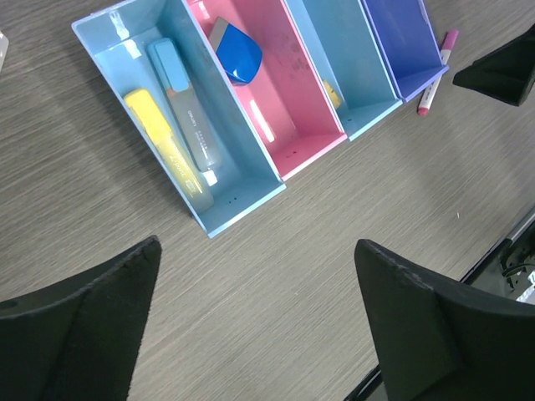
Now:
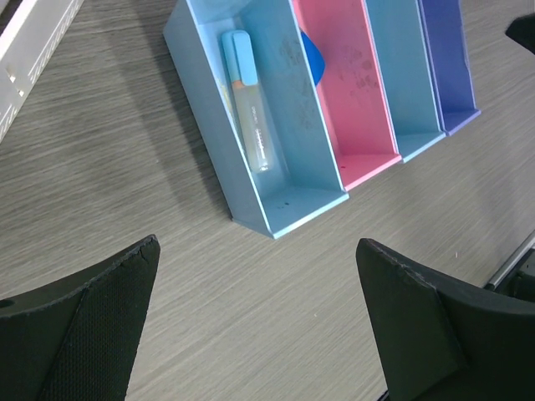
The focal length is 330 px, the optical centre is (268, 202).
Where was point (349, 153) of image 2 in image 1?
[304, 134]
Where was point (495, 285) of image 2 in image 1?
[513, 240]
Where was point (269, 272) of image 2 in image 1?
[240, 260]
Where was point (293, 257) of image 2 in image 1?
[263, 243]
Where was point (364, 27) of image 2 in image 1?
[283, 11]
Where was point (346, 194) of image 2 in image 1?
[283, 184]
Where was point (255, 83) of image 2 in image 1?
[186, 87]
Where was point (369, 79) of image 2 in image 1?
[301, 62]
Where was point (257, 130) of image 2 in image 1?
[196, 133]
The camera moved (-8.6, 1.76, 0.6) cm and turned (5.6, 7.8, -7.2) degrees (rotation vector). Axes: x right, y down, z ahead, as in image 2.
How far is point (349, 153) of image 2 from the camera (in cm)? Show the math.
In image 1: (304, 134)
Lens distortion: small
With the camera's turn undone = (304, 134) rotated by (-5.6, -7.8, 7.2) degrees = (265, 170)
Shift in x = 265 - 349 = -84 px
Pixels from centre = 265 - 268 = -3 px
Depth = (focal length · move right - pixels from centre · move ahead) / shift = (330 · (-8.6) - (-3) · 0.6) / (-84) = (-2838 - (-1.8)) / (-84) = -2836.2 / (-84) = 33.8 cm
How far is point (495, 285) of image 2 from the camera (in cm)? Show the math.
In image 1: (513, 240)
Lens distortion: small
With the camera's turn undone = (513, 240) rotated by (-5.6, -7.8, 7.2) degrees = (445, 294)
Shift in x = 445 - 495 = -50 px
Pixels from centre = 445 - 268 = 177 px
Depth = (focal length · move right - pixels from centre · move ahead) / shift = (330 · (-8.6) - 177 · 0.6) / (-50) = (-2838 - 106.2) / (-50) = -2944.2 / (-50) = 58.9 cm
